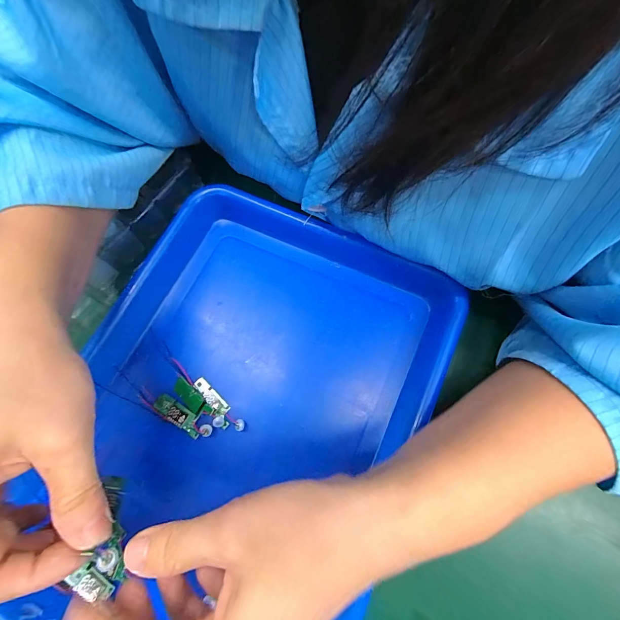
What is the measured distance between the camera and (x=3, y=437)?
11.9 centimetres

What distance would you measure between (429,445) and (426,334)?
0.319 feet

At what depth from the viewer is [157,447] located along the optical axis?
21.2 centimetres

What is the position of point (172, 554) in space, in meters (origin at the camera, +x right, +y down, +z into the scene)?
(-0.057, 0.102, 0.123)

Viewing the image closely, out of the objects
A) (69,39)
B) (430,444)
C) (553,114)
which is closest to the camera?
(553,114)

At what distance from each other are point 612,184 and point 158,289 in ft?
0.939

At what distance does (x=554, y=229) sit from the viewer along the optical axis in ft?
0.478

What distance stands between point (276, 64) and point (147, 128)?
122mm

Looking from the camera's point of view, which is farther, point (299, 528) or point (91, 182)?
point (91, 182)

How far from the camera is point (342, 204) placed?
20.3 cm

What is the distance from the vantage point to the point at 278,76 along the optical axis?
0.166 m

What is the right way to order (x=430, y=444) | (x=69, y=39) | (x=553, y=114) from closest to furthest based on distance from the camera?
(x=553, y=114) < (x=430, y=444) < (x=69, y=39)

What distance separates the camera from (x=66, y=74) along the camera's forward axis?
0.587 ft

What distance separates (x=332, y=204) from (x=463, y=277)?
10.1 centimetres

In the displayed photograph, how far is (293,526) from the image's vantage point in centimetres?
11.5

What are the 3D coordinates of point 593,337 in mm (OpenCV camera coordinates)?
(142, 14, 148)

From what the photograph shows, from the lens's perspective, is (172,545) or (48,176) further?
(48,176)

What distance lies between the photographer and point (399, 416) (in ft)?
0.705

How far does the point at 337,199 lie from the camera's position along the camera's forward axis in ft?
0.663

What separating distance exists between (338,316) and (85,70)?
0.775ft

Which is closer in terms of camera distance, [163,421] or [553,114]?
[553,114]

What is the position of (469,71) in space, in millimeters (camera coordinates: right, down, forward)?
(70, -104, 130)

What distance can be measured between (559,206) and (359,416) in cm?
17.5
